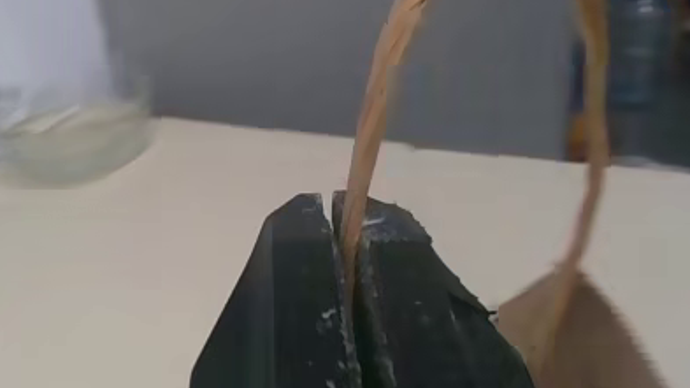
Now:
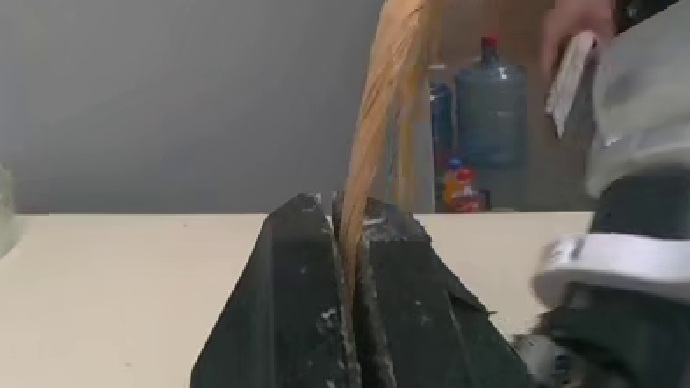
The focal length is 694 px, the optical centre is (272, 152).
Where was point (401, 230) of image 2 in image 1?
on the gripper
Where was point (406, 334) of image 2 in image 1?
on the gripper
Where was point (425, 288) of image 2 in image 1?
on the gripper
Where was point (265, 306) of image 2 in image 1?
on the gripper
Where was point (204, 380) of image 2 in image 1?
on the gripper
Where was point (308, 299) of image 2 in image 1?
on the gripper
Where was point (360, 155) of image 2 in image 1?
moved
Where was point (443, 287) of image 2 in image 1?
on the gripper
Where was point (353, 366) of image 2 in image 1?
on the gripper
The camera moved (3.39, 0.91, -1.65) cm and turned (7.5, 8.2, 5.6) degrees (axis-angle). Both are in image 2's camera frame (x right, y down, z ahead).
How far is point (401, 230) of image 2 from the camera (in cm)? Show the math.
Match in image 1: it moves with the camera, so can't triangulate
Depth by eye: about 7.9 cm
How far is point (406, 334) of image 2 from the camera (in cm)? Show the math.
Match in image 1: it moves with the camera, so can't triangulate
Depth by eye: about 6.5 cm
